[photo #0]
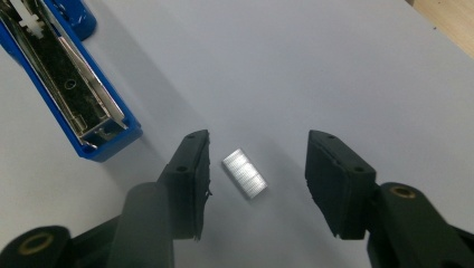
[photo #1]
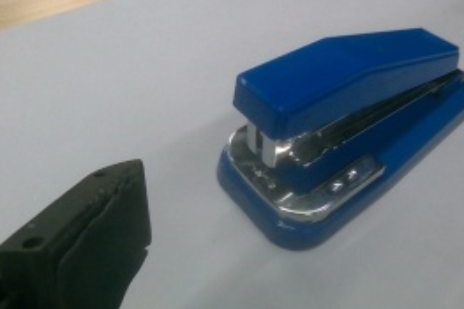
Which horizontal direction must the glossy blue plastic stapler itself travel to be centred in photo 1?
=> left
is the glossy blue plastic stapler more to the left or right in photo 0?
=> left
